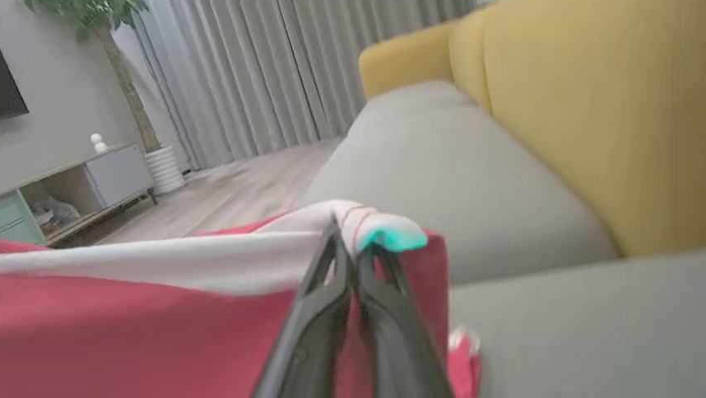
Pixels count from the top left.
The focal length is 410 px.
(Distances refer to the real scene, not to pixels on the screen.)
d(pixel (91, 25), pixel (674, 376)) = 372.9 centimeters.
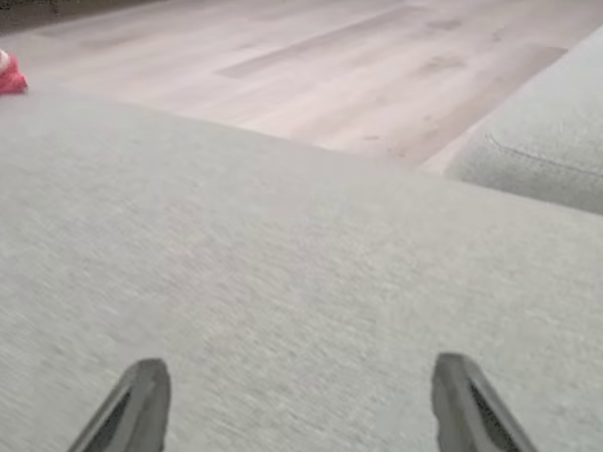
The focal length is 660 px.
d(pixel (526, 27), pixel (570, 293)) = 237.3 centimeters.
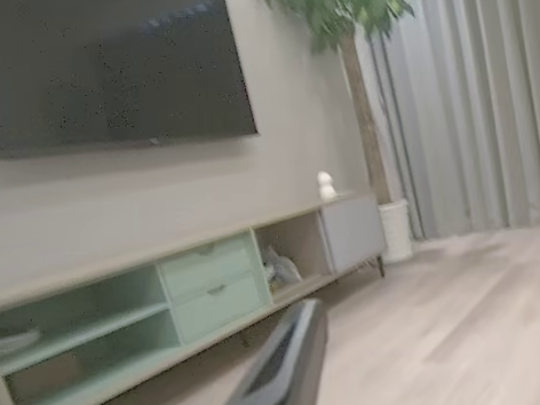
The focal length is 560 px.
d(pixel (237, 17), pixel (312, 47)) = 59.1 centimeters.
